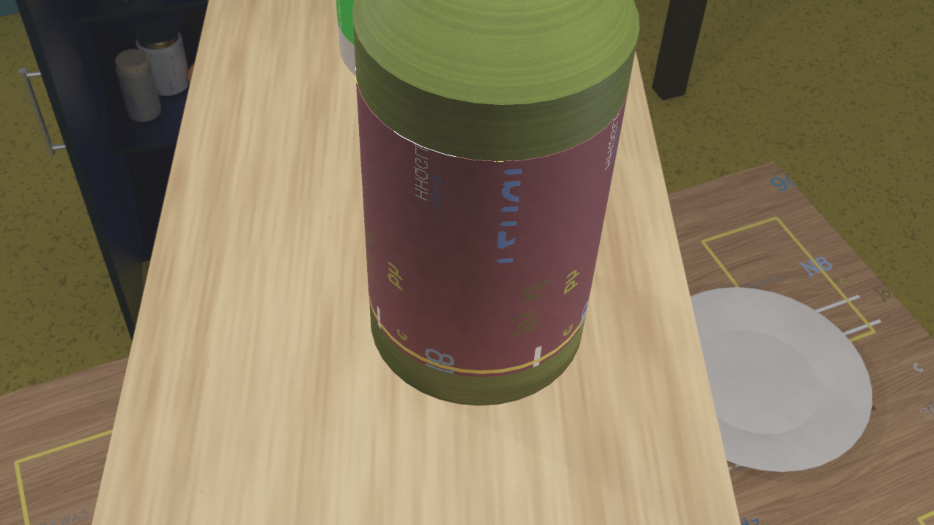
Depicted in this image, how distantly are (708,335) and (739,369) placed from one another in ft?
0.14

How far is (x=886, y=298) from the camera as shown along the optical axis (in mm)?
1018

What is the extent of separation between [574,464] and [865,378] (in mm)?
712

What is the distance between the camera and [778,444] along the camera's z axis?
2.931 ft

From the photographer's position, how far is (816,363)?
0.95 metres

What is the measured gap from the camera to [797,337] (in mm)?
973

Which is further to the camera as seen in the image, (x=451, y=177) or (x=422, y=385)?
(x=422, y=385)

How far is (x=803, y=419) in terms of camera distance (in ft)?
3.01

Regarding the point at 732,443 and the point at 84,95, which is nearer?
the point at 732,443

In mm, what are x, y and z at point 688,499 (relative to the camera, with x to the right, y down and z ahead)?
(62, 67, 297)

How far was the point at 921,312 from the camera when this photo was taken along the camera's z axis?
221.2 cm

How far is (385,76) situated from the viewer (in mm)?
236

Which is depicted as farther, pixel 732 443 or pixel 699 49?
pixel 699 49

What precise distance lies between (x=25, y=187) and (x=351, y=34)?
2187mm

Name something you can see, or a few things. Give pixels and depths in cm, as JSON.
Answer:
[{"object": "plate", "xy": [780, 380], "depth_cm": 94.4}]

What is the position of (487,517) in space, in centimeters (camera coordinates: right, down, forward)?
(0.6, 7.1, 29.1)

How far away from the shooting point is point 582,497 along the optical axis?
11.66 inches

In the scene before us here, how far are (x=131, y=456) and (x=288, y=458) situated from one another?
4.5 cm
